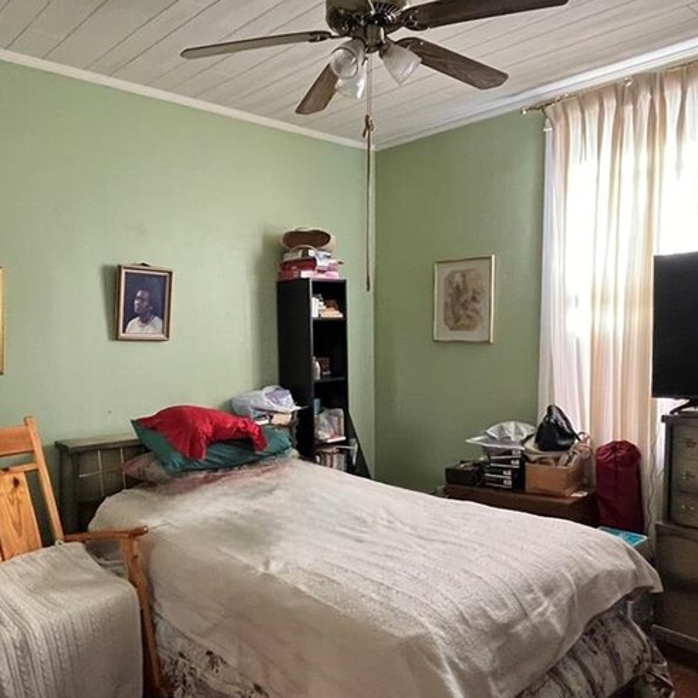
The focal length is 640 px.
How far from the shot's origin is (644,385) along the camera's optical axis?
3.17 metres

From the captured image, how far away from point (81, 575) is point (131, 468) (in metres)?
0.66

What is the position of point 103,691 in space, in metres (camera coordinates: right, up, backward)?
(-0.87, -1.22, -2.20)

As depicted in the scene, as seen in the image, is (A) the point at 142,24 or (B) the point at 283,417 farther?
(B) the point at 283,417

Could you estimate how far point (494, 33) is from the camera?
9.19 ft

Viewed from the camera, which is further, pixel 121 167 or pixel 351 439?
pixel 351 439

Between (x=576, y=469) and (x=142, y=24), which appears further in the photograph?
(x=576, y=469)

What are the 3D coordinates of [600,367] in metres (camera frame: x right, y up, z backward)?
(1.30, -0.10, -3.34)

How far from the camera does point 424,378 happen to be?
4237 millimetres

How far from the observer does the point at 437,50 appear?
219 centimetres

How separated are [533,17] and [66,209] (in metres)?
2.26

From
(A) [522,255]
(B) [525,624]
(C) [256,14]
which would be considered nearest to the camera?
(B) [525,624]

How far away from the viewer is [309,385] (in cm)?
380

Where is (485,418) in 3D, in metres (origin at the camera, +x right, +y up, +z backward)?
(0.83, -0.43, -3.91)

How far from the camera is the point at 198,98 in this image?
11.7ft

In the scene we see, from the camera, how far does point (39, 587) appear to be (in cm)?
233

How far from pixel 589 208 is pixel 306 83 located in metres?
1.60

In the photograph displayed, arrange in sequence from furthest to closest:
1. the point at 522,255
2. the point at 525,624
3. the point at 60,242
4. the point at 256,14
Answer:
1. the point at 522,255
2. the point at 60,242
3. the point at 256,14
4. the point at 525,624

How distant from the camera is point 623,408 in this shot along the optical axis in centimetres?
325

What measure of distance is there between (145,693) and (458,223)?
9.97 feet

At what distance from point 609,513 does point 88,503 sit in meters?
2.53

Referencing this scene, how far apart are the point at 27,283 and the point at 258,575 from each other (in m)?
1.86

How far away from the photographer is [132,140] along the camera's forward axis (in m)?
3.36
